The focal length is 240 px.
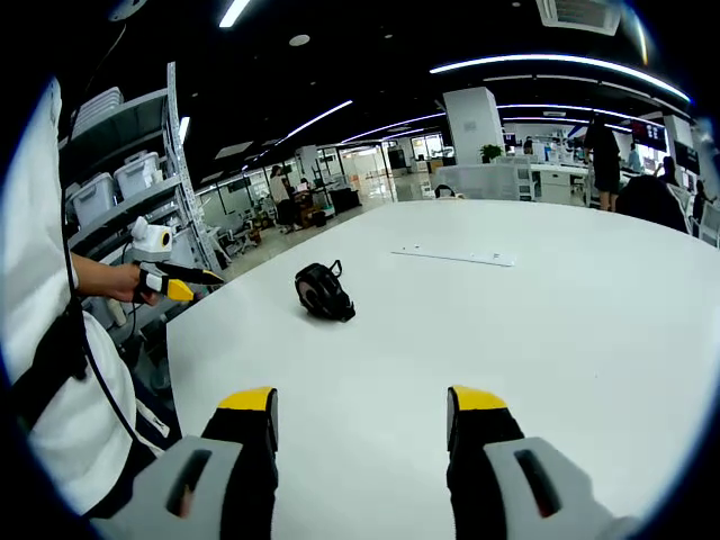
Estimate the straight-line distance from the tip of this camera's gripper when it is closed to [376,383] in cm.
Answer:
14.0

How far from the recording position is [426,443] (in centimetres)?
17.1

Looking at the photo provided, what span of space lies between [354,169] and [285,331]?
5.471m

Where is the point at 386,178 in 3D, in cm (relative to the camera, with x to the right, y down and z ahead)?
(50.5, -232.3, 522.3)

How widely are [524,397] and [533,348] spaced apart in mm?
74

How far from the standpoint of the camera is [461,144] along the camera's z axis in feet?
14.174

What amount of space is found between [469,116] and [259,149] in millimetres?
5000

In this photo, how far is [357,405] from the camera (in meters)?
0.229

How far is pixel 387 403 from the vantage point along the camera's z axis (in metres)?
0.224

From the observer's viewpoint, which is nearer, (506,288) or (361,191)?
(506,288)

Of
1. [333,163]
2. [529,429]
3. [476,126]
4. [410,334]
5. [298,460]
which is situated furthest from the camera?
[333,163]

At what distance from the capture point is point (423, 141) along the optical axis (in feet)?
16.310

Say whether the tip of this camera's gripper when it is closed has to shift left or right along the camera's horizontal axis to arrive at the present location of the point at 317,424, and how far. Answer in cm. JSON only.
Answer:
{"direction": "left", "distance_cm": 5.4}

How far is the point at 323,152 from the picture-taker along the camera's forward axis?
5.126 m

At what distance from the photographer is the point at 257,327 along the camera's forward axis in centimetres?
41.7

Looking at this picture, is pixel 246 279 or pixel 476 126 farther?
pixel 476 126

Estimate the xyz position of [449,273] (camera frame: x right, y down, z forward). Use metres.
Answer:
(0.159, -0.007, 0.430)

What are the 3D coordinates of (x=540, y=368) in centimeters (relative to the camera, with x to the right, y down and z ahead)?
(19.5, 10.1, 19.7)

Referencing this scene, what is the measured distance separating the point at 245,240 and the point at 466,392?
489.1 cm

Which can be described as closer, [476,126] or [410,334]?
[410,334]

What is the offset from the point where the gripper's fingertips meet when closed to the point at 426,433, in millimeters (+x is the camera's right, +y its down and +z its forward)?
(53, 82, 55)

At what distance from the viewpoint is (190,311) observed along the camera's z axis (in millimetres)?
581

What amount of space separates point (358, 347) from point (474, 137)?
17.821 ft

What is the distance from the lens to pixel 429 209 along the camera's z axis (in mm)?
918

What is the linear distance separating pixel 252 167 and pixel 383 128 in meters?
3.416

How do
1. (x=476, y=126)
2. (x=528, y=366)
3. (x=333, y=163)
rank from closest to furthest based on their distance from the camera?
(x=528, y=366) → (x=476, y=126) → (x=333, y=163)

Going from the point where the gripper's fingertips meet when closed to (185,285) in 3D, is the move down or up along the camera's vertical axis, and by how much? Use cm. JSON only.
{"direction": "up", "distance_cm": 5.0}
